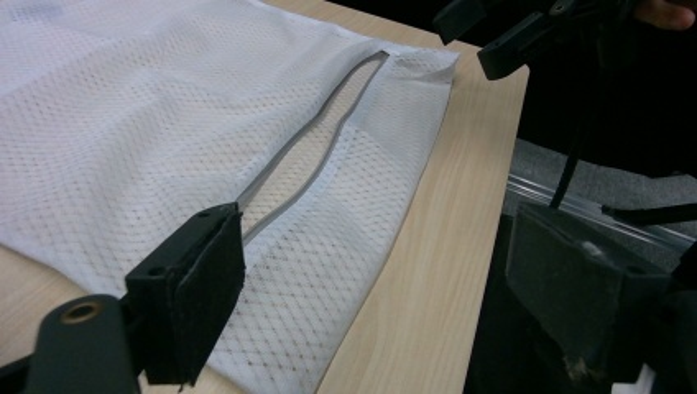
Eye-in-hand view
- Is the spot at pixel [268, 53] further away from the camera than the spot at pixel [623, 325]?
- yep
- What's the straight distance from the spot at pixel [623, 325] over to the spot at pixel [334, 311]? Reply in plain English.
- That's roughly 15.2 cm.
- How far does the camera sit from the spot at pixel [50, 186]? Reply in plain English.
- Maybe 22.9 cm.
